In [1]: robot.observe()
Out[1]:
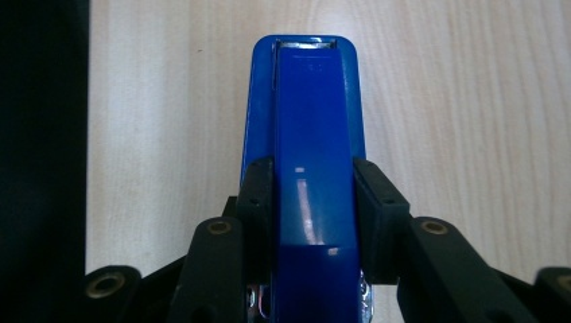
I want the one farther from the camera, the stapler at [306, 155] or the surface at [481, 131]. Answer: the surface at [481, 131]
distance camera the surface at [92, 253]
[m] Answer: 0.139 m
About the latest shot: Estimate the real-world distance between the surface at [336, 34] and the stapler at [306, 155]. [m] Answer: 0.086 m
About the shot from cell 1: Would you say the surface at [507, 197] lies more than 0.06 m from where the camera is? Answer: yep
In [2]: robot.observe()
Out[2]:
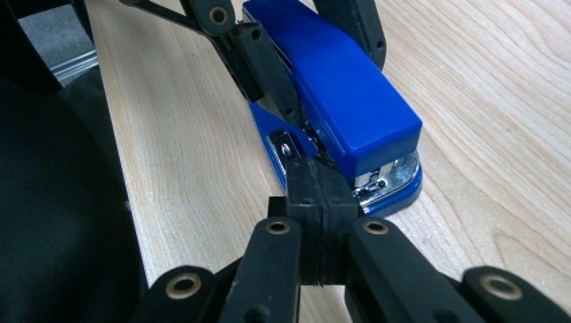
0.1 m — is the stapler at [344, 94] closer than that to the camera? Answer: yep
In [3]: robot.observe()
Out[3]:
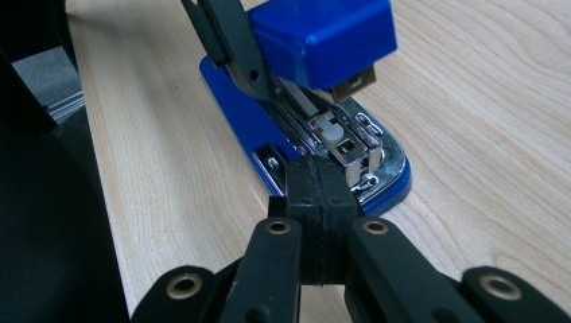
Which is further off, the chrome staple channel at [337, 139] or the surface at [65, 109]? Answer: the surface at [65, 109]
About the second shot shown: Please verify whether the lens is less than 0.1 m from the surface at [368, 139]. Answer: yep
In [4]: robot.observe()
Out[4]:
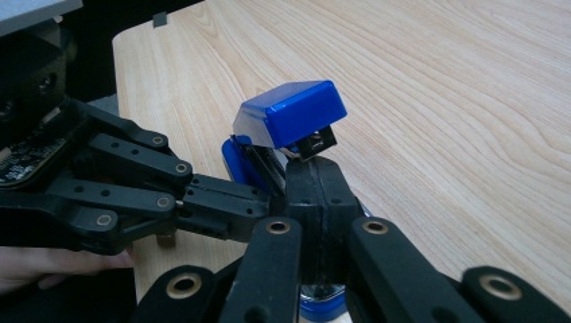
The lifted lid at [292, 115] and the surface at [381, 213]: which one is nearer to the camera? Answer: the lifted lid at [292, 115]
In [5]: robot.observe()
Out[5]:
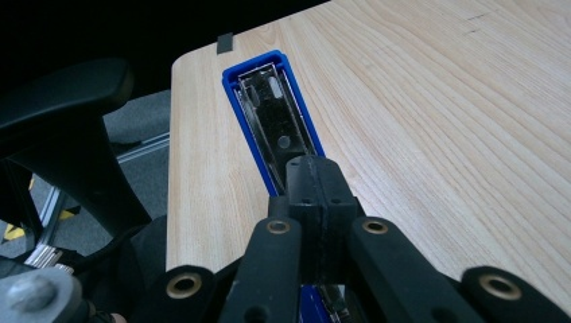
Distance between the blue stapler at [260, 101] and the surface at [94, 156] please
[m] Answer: 0.301 m
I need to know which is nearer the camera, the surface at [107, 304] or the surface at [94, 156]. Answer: the surface at [107, 304]
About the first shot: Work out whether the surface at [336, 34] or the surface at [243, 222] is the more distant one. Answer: the surface at [336, 34]
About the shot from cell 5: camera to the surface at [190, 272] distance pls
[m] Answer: 0.059 m
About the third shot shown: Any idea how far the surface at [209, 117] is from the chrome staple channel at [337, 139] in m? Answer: 0.085 m
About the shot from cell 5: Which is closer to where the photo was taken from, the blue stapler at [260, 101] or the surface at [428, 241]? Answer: the blue stapler at [260, 101]
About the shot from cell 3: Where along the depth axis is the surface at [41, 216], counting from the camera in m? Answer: 0.156 m
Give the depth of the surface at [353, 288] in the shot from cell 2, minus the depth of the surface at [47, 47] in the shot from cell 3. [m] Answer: -1.178 m
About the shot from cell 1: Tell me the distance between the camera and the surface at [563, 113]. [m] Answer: 0.136 m
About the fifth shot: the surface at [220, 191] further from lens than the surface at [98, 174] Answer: nope
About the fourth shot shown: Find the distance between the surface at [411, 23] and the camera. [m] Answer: 0.293 m
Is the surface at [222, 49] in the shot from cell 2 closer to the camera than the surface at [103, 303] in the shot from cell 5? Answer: yep
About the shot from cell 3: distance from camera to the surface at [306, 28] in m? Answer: 0.064 m
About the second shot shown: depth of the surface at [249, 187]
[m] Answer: 0.136 m
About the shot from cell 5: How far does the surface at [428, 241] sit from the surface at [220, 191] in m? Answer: 0.140 m
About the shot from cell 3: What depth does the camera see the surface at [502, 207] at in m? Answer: 0.115 m
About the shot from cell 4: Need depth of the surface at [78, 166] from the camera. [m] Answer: 0.134 m
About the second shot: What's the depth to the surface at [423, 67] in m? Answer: 0.157 m
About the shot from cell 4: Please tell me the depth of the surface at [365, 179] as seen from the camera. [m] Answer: 0.181 m
